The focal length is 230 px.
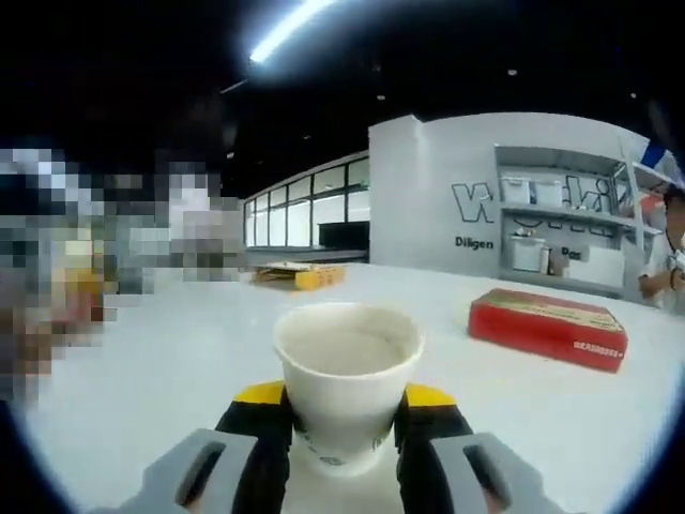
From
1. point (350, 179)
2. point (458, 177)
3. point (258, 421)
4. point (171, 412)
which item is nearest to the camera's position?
point (258, 421)

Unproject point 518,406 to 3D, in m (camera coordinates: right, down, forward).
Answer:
(0.141, 0.104, 0.121)

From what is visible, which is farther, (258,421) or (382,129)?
(382,129)

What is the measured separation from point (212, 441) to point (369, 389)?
54mm

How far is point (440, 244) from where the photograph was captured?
8.121ft

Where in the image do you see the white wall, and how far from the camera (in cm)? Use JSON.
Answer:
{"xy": [450, 182], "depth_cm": 227.1}

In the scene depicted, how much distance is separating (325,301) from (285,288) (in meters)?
0.161

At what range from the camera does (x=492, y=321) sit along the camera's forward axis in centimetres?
23.5

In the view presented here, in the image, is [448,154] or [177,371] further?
[448,154]

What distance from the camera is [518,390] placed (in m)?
0.140

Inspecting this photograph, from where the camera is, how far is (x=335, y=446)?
3.02 inches

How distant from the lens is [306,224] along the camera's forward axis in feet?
15.908

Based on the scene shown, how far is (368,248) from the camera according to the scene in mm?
3395

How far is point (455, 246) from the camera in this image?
2.356 metres

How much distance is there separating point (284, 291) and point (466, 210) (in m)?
2.392

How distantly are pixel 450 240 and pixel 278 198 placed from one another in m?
4.451

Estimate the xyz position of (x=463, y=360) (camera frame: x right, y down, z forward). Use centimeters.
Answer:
(13.0, 8.9, 21.1)

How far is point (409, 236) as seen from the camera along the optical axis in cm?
260.8
